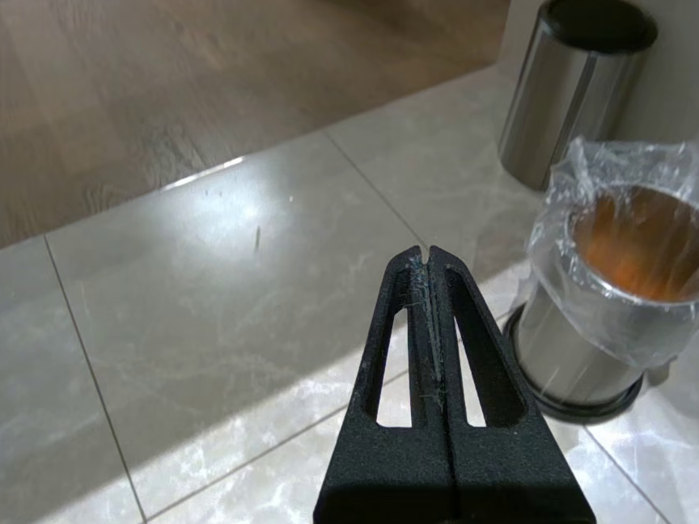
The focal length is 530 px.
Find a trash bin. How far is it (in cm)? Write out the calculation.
Location: (593, 29)
Edge pixels: (522, 69), (617, 112)
Span in the image = √((617 - 522)² + (112 - 69)²) = 104 px
Actual span ≈ 19.1 cm
Depth = focal length · actual span / span in the image = 530 · 19.1 / 104 = 97.3 cm
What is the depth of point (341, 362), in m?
0.87
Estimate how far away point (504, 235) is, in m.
1.04
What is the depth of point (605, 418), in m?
0.82
